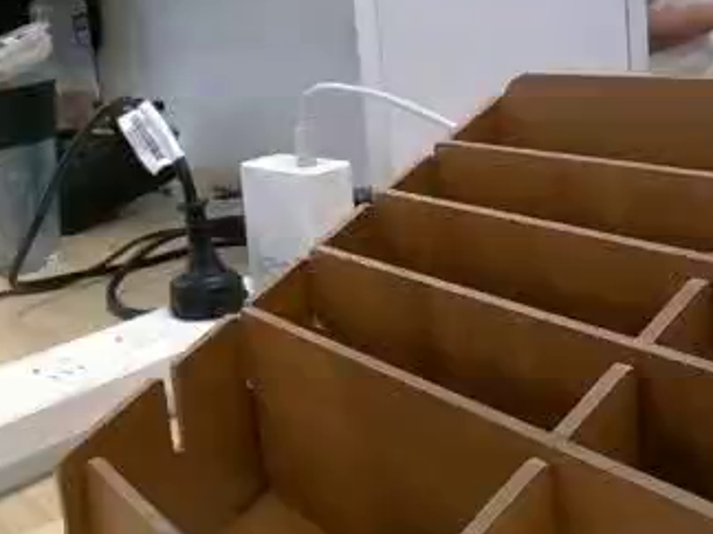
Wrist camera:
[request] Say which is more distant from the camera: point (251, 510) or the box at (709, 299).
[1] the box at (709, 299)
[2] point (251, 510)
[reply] 2
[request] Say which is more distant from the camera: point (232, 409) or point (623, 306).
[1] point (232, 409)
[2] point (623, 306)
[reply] 1
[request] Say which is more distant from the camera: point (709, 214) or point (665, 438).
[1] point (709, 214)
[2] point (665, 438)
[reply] 1
